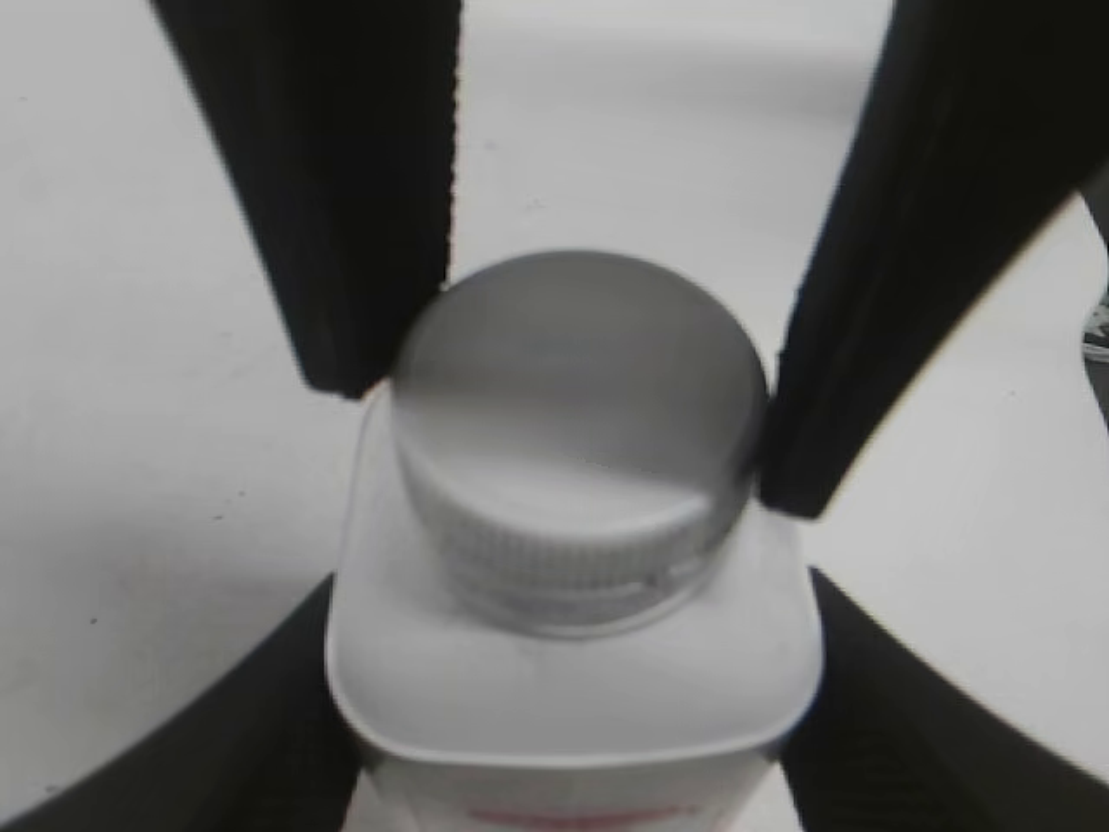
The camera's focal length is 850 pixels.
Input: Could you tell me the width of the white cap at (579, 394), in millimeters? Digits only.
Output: 34
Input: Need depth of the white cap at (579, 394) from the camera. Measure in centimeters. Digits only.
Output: 8.1
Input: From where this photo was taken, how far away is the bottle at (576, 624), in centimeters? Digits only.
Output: 8.2
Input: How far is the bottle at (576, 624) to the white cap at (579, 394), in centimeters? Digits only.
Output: 2.2
